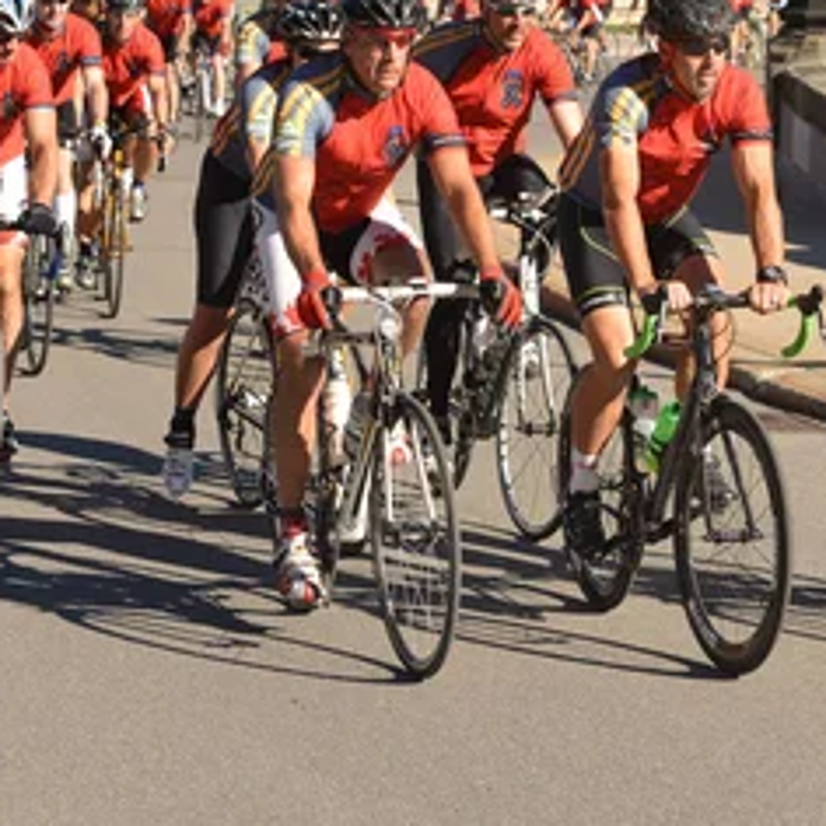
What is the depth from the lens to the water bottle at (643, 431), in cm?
1065.6
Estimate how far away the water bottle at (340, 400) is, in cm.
1028.9
